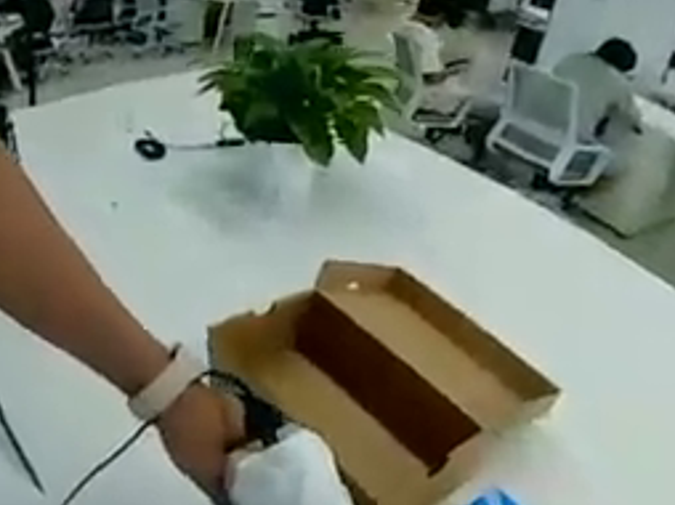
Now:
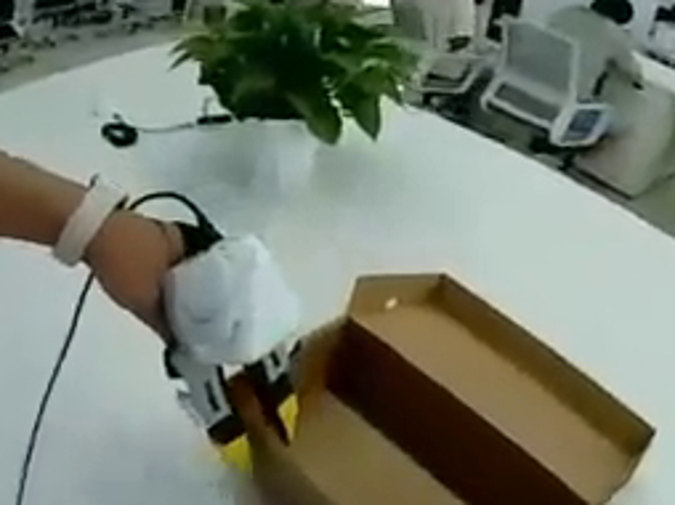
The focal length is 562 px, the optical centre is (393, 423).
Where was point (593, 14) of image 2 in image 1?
[597, 60]
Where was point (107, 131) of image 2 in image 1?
[139, 146]
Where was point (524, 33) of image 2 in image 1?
[530, 76]
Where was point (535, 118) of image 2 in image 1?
[537, 157]
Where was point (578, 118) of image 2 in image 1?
[576, 158]
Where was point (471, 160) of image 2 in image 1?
[444, 183]
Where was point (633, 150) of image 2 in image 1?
[630, 191]
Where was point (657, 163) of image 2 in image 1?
[655, 205]
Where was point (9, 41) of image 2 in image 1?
[46, 53]
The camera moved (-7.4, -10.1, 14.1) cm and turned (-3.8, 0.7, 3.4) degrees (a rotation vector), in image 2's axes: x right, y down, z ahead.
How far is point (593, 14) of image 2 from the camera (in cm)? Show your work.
In image 1: (597, 60)
Lens distortion: too large to triangulate
Depth: about 217.1 cm
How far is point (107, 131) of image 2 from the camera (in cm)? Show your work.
In image 1: (139, 146)
Lens distortion: too large to triangulate
Depth: about 94.9 cm
